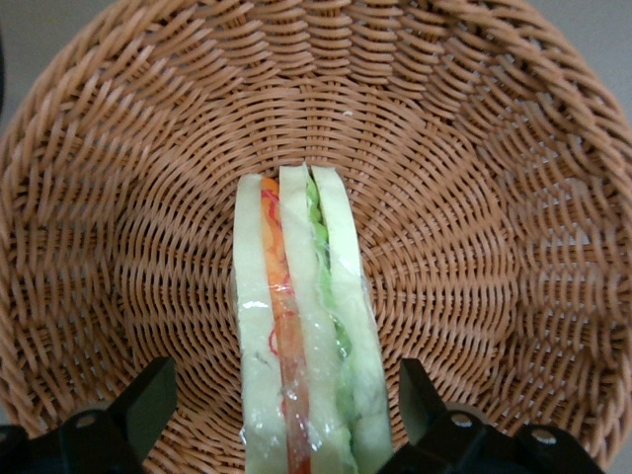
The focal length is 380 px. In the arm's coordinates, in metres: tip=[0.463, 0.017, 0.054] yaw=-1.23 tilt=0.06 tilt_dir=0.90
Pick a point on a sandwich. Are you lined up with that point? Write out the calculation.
Sandwich: pixel (301, 366)
Going straight down, the gripper lands at: (290, 364)
Gap right in the image ~ 0.008 m
Gap up in the image ~ 0.015 m
Image right, in the arm's axes = (cos(yaw), sin(yaw)) = (cos(-1.23), sin(-1.23)) = (0.334, -0.942)
Image up, in the arm's axes = (-sin(yaw), cos(yaw)) = (0.942, 0.334)
Move = gap right * image right + gap up * image up = 0.008 * (0.334, -0.942) + 0.015 * (0.942, 0.334) = (0.017, -0.003) m
Goal = tip + move = (0.463, 0.017) + (0.017, -0.003) = (0.480, 0.014) m
Length of the move = sqrt(0.017**2 + (-0.003)**2) = 0.017 m
Lined up (within 0.02 m)? 0.017 < 0.02, so yes
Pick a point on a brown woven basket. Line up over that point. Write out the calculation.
Brown woven basket: pixel (118, 197)
Going straight down, the gripper lands at: (290, 364)
Gap right in the image ~ -0.094 m
Gap up in the image ~ 0.073 m
Image right, in the arm's axes = (cos(yaw), sin(yaw)) = (cos(-1.23), sin(-1.23)) = (0.334, -0.942)
Image up, in the arm's axes = (-sin(yaw), cos(yaw)) = (0.942, 0.334)
Move = gap right * image right + gap up * image up = -0.094 * (0.334, -0.942) + 0.073 * (0.942, 0.334) = (0.037, 0.113) m
Goal = tip + move = (0.463, 0.017) + (0.037, 0.113) = (0.500, 0.130) m
Length of the move = sqrt(0.037**2 + 0.113**2) = 0.119 m
Lined up before moving (within 0.02 m)? 0.119 >= 0.02, so no
